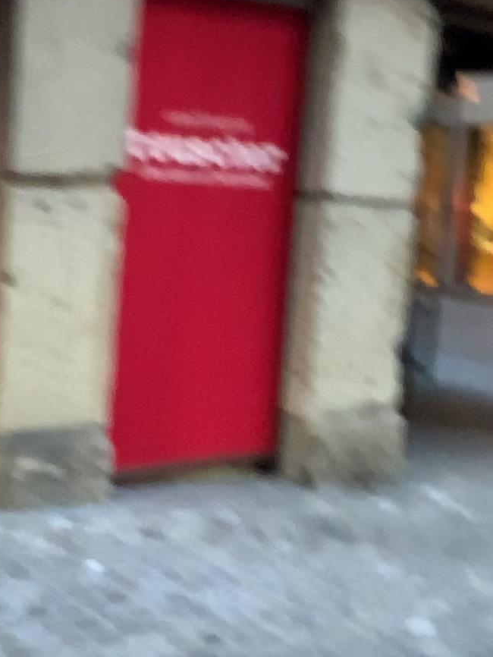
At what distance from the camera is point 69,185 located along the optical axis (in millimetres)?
4676

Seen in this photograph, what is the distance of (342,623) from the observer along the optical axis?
3923 mm

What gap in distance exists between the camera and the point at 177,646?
11.6ft

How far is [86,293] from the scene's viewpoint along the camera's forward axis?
4.84 meters

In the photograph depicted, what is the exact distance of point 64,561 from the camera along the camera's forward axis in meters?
4.10
